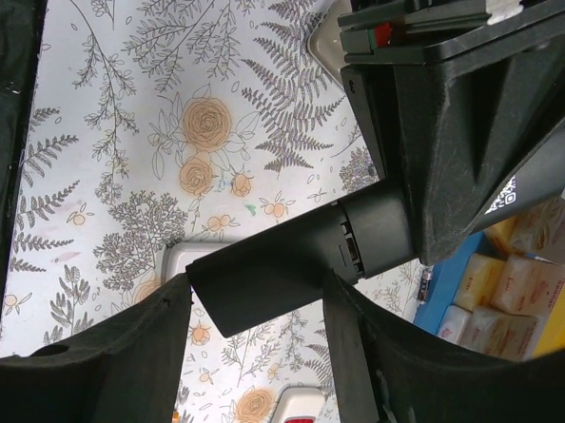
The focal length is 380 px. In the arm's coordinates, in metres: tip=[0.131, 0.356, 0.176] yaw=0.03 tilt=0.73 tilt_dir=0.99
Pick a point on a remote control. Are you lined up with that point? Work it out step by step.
Remote control: at (300, 406)
Spot straight below the gripper: (257, 280)
Gap right in the image: about 0.126 m
Gap up in the image: about -0.234 m
Image right, in the arm's axes = (cos(yaw), sin(yaw)) = (cos(0.03), sin(0.03)) = (1.000, 0.030)
Image up, in the arm's axes = (-sin(yaw), cos(yaw)) = (-0.030, 1.000)
Move = gap right * image right + gap up * image up = 0.126 * (1.000, 0.030) + (-0.234) * (-0.030, 1.000) = (0.133, -0.230) m
New position = tip + move = (0.131, 0.356) + (0.133, -0.230) = (0.264, 0.126) m
Length of the move = sqrt(0.133^2 + (-0.230)^2) = 0.266 m
Lined up (within 0.02 m)? 0.266 >= 0.02, so no
